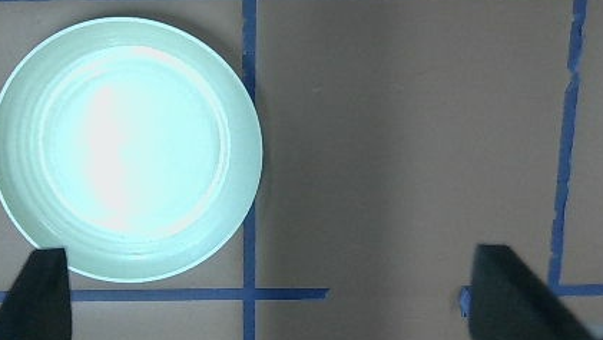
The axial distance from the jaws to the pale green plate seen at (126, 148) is 13.0 inches.
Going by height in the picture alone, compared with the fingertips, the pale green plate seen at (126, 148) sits higher.
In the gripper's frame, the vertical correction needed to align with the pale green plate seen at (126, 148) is 2.6 inches down.
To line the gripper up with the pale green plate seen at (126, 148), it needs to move 3.5 inches to the left.
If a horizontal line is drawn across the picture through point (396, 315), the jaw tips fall above it.
